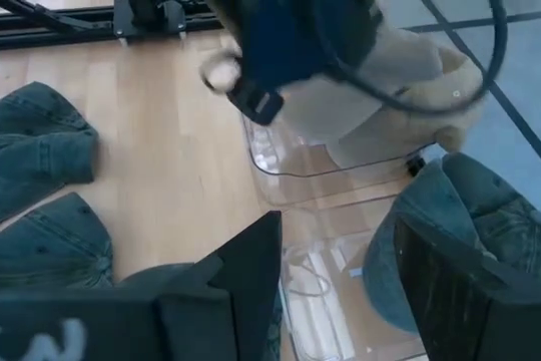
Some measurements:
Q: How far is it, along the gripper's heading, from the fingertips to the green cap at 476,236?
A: About 18.0 centimetres along the axis.
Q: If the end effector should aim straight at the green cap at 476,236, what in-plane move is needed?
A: Slide 15.5 centimetres to the right and 10.5 centimetres down.
